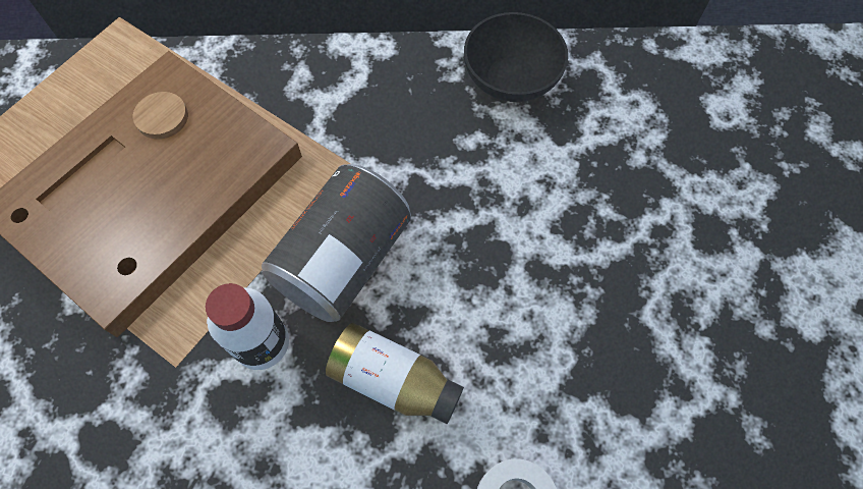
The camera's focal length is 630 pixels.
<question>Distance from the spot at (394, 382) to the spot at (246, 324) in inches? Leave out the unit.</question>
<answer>4.4</answer>
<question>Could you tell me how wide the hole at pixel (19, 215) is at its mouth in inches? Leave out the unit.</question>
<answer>0.6</answer>
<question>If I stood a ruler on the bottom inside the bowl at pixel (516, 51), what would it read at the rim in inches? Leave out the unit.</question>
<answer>1.4</answer>
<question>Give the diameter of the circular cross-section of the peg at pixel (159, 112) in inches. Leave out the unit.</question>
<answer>1.8</answer>
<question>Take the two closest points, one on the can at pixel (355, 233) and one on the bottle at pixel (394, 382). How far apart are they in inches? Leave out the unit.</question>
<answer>0.4</answer>
